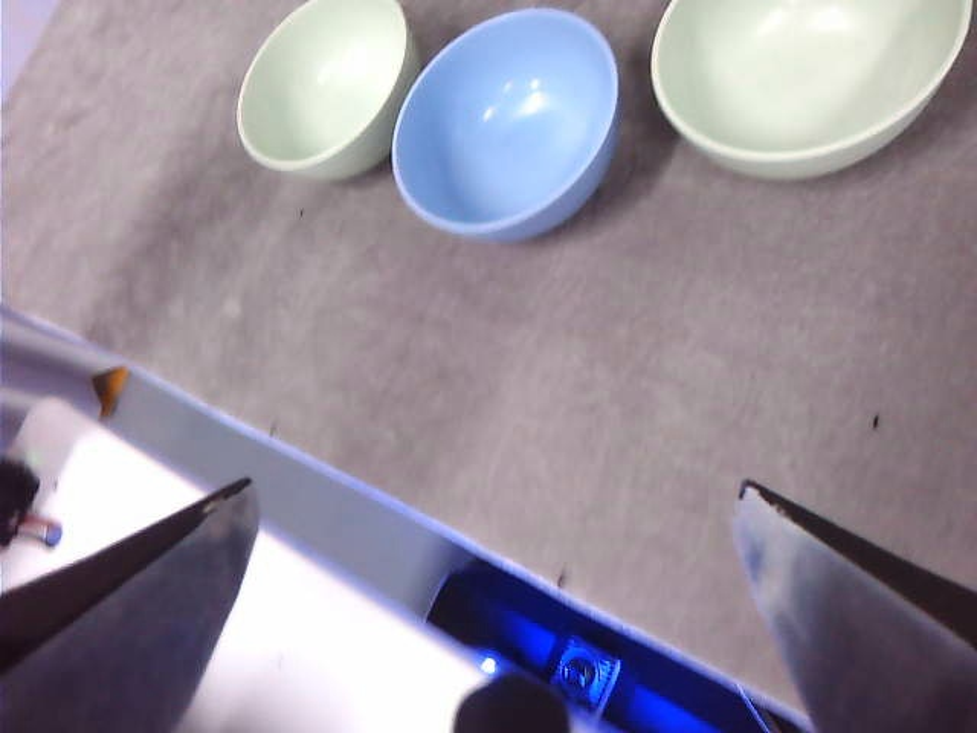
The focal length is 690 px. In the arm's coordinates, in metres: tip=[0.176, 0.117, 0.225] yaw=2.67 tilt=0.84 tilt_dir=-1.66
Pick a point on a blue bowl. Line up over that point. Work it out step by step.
Blue bowl: pixel (507, 121)
Spot straight below the gripper: (679, 589)
Error right in the image ≈ -0.077 m
Error up in the image ≈ 0.283 m
Image right, in the arm's axes = (cos(yaw), sin(yaw)) = (cos(2.67), sin(2.67)) = (-0.891, 0.454)
Image up, in the arm's axes = (-sin(yaw), cos(yaw)) = (-0.454, -0.891)
Move = error right × image right + error up × image up = -0.077 × (-0.891, 0.454) + 0.283 × (-0.454, -0.891) = (-0.060, -0.287) m
Goal = tip + move = (0.176, 0.117) + (-0.060, -0.287) = (0.116, -0.170) m
Distance to move = √((-0.060)² + (-0.287)²) = 0.293 m
Lined up to begin with (within 0.02 m)? 0.293 ≥ 0.02, so no
